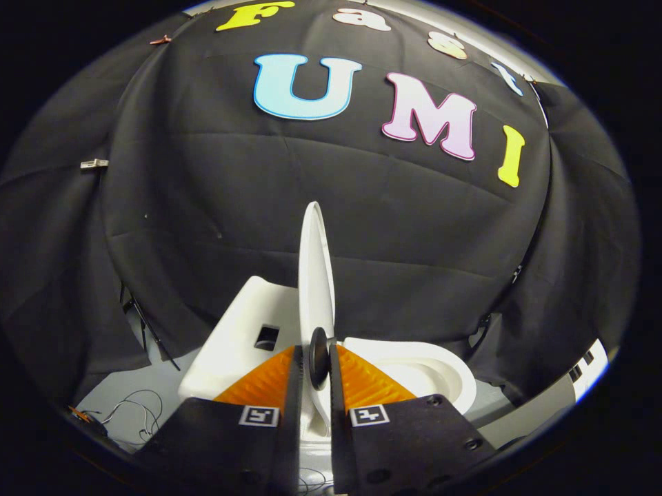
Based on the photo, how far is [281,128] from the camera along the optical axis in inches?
21.67

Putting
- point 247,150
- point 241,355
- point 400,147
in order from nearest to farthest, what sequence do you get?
point 241,355 → point 247,150 → point 400,147

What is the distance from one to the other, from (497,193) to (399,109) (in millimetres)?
532

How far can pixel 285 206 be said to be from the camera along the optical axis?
63.8 centimetres

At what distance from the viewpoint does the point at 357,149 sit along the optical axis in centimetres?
60.8

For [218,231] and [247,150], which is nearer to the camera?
[247,150]

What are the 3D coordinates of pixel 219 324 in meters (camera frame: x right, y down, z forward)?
(-0.175, 0.139, 0.308)

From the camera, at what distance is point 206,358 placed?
23.3 cm

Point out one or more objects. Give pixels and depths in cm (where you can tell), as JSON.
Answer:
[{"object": "small dark knob", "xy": [318, 355]}, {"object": "tank", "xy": [242, 337], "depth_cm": 30.4}]

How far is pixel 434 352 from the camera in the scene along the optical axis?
1.785 ft

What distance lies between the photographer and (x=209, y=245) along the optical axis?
0.652 meters

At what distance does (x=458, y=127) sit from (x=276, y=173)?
65.5cm

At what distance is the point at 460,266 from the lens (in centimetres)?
81.2

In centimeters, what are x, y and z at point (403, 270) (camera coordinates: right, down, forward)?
(26.2, 9.0, 78.0)

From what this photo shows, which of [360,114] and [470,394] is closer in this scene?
[470,394]

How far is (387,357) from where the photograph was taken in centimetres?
52.5

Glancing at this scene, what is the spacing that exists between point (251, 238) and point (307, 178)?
0.266 meters

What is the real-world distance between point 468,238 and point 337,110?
0.697 metres
